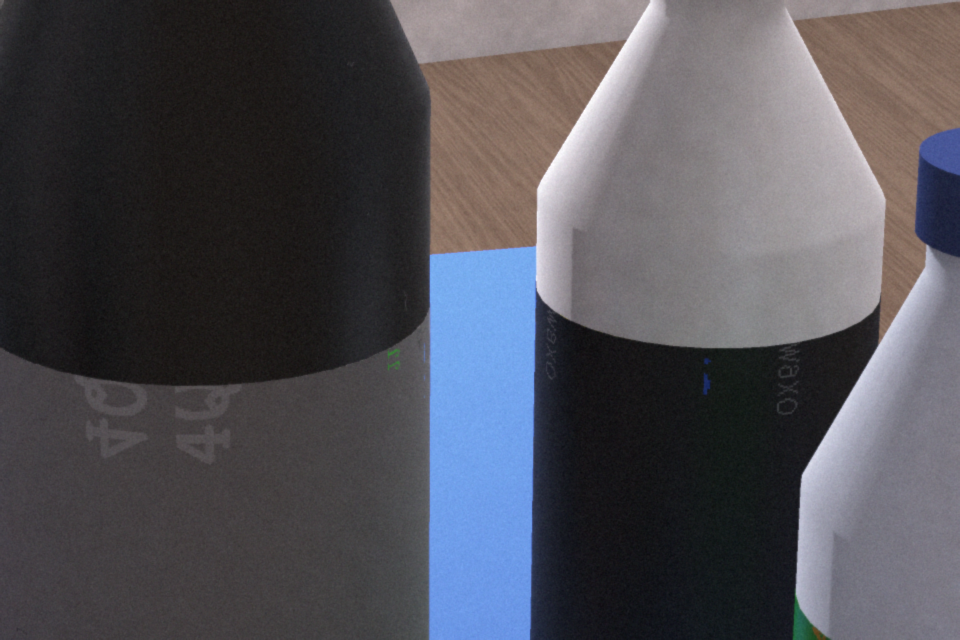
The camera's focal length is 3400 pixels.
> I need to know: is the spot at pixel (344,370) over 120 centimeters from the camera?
No
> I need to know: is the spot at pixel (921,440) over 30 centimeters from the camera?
Yes
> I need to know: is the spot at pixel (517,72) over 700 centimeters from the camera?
No
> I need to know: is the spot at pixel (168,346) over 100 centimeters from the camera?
No
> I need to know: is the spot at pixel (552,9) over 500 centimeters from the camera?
No
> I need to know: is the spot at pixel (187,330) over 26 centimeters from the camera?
Yes
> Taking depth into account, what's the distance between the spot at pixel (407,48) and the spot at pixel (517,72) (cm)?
329.3 centimeters
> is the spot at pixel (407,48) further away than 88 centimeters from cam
No
